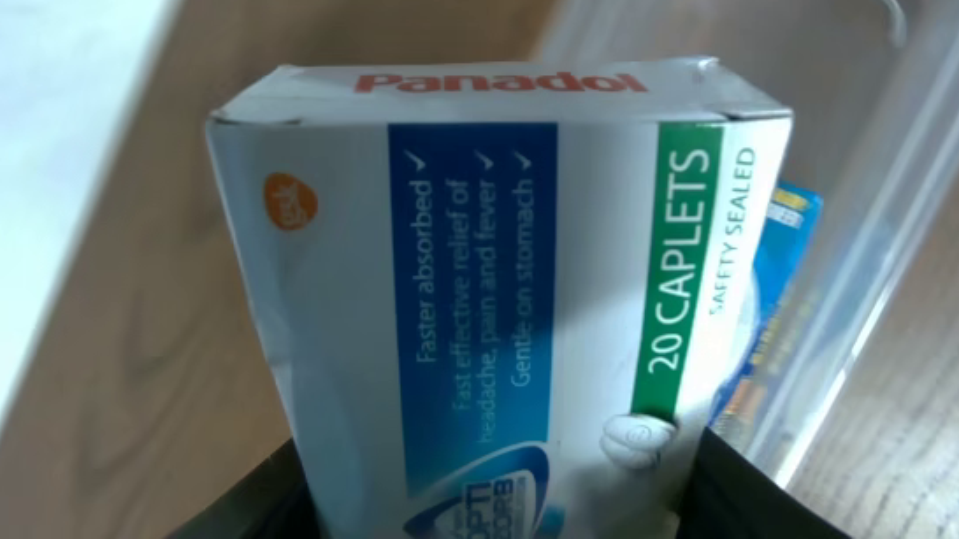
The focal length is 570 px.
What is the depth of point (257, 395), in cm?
35.2
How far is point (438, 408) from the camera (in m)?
0.062
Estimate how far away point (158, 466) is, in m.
0.372
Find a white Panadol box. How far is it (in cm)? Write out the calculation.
Pixel: (496, 213)
Edges: (252, 305), (741, 295)
Size in pixels = √((741 − 252)² + (305 − 295)²) = 489 px
True size ≈ 5.1 cm
Distance = focal length × true size / size in pixels = 570 × 5.1 / 489 = 5.9 cm
